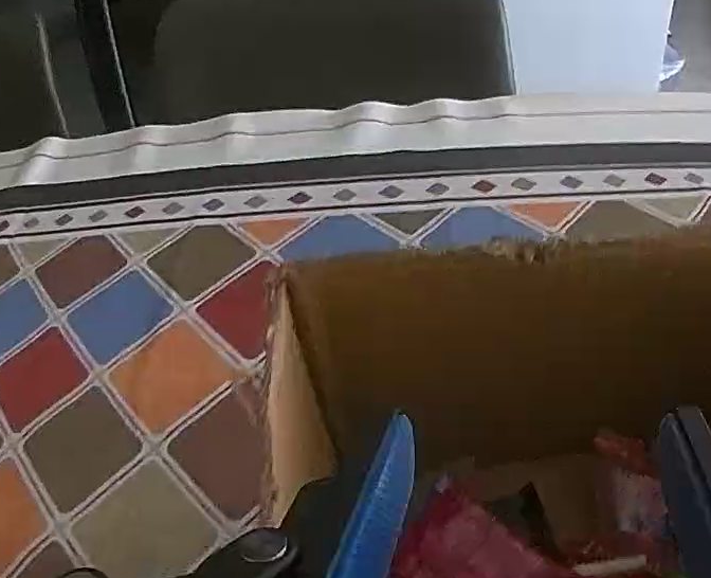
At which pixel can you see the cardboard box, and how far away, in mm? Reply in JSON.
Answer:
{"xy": [544, 323], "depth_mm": 238}

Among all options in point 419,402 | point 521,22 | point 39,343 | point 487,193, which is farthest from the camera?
point 521,22

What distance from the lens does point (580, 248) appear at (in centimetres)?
21.6

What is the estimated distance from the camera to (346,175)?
1.742ft

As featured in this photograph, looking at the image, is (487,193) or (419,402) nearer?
(419,402)

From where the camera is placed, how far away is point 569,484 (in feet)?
0.97

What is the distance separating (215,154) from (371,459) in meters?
0.52

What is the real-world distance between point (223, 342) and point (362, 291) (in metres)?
0.21

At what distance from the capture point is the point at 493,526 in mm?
256

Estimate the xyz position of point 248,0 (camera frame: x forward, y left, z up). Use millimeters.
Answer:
(609, 122, 283)

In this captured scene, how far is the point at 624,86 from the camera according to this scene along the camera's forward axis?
1375mm

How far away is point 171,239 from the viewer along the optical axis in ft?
1.62

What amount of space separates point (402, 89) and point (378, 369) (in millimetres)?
439

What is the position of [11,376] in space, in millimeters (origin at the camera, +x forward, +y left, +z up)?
(409, 246, -61)

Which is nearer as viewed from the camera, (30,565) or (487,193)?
(30,565)

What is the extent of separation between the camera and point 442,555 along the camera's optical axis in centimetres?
25.2

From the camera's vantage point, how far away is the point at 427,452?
29.8 cm

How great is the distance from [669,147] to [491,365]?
0.38 m
